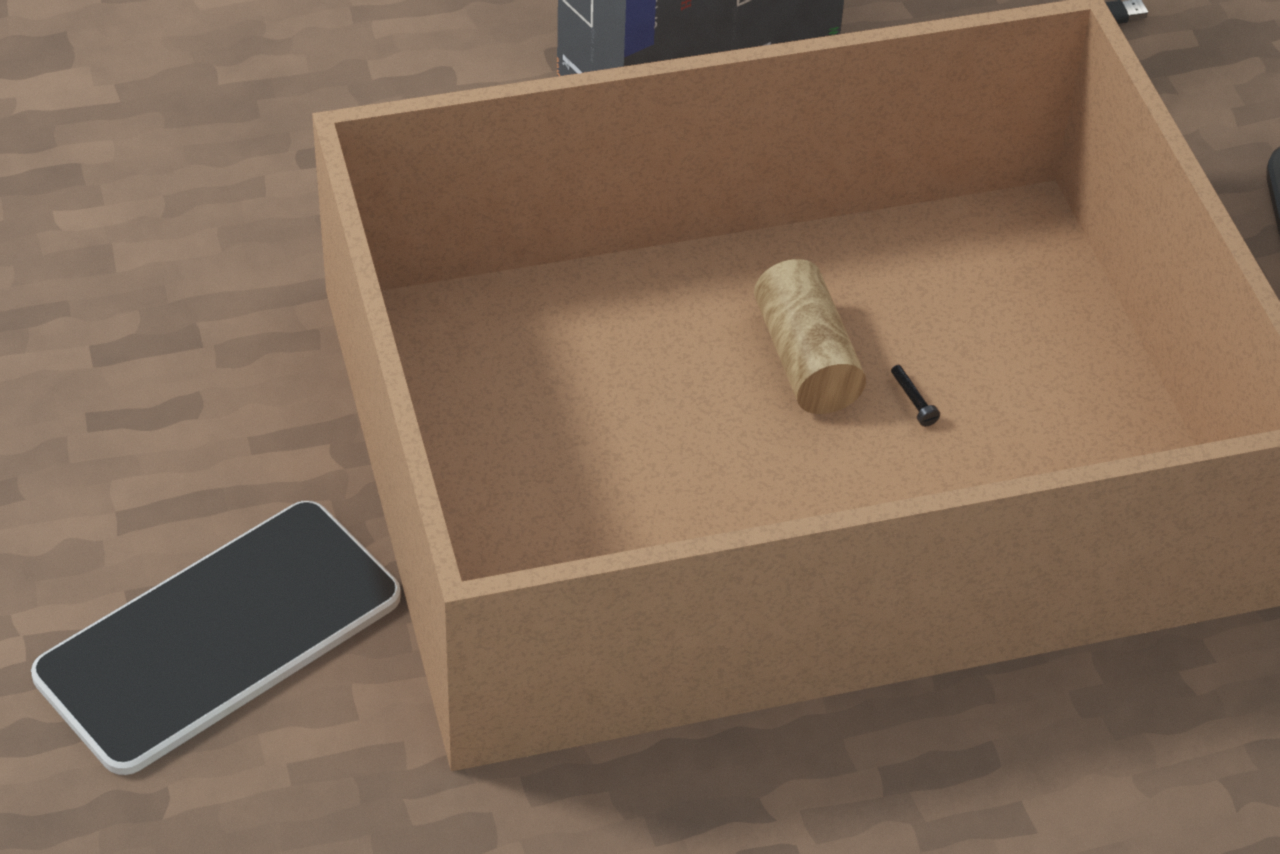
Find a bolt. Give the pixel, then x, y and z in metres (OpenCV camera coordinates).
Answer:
[916, 398], at (0.135, -0.014, 1.296)

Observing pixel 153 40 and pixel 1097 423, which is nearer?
pixel 1097 423

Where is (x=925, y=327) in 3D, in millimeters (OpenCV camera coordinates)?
(144, -50, 1339)

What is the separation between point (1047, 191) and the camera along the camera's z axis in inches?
55.43

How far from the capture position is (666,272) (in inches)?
53.48

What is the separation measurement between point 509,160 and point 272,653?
277 mm

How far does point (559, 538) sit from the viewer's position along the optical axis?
48.83 inches

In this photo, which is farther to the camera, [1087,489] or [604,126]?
[604,126]

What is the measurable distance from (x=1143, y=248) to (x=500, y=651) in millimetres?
415

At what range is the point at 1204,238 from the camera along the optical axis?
4.069 feet

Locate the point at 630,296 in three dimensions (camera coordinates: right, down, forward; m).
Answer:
(-0.005, -0.066, 1.346)

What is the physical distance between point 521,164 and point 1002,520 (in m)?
0.325

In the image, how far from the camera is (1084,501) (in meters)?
1.129

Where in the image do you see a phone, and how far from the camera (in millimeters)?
(214, 636), 1190 millimeters

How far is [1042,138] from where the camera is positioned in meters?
1.387

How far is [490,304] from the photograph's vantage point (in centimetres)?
133.9

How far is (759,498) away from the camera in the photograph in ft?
4.135

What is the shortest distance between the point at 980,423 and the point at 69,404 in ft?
1.455

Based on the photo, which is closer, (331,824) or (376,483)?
(331,824)
